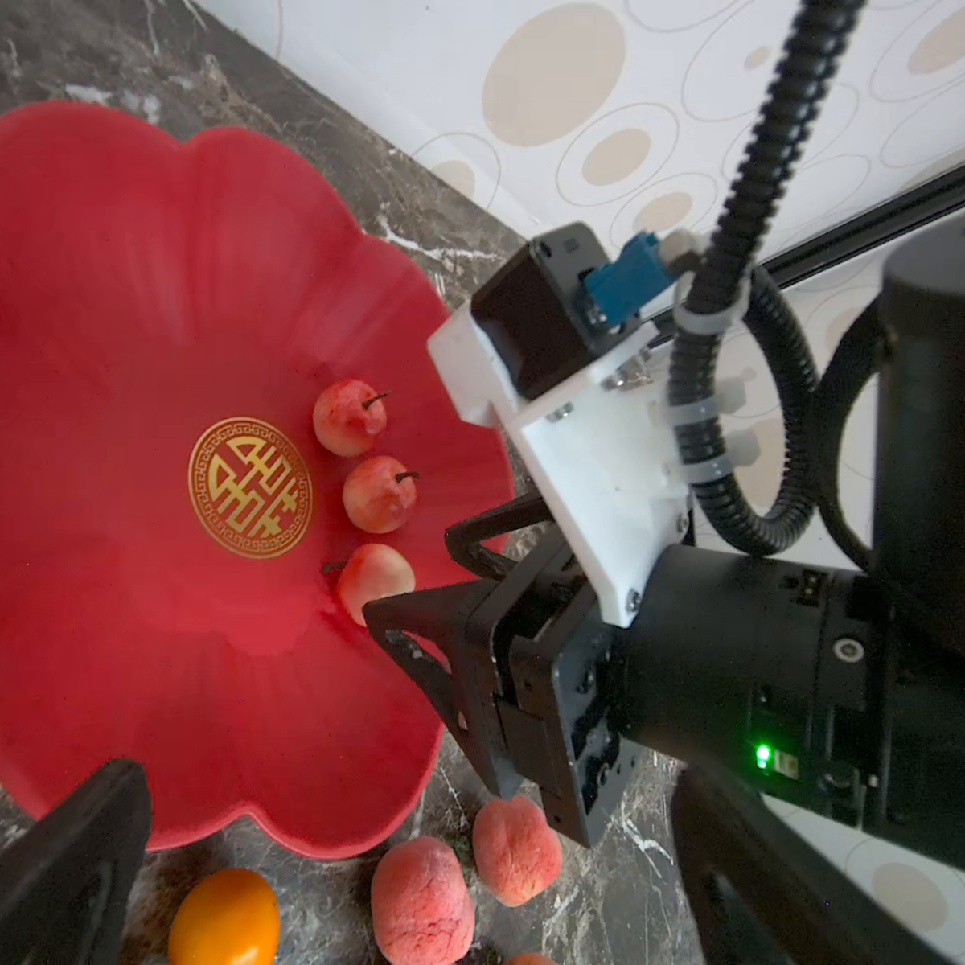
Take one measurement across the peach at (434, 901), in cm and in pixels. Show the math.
Actual span ~ 4.0 cm
Endpoints: (371, 901), (472, 901)
Span in the image = 472 - 371 = 101 px
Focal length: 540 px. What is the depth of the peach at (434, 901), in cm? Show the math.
Distance = focal length * actual span / span in the image = 540 * 4.0 / 101 = 21.4 cm
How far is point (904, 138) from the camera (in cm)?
50.8
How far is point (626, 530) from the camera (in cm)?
14.6
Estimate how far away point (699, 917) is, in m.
0.087
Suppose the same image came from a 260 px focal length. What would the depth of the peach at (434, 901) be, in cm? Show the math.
Distance = focal length * actual span / span in the image = 260 * 4.0 / 101 = 10.3 cm
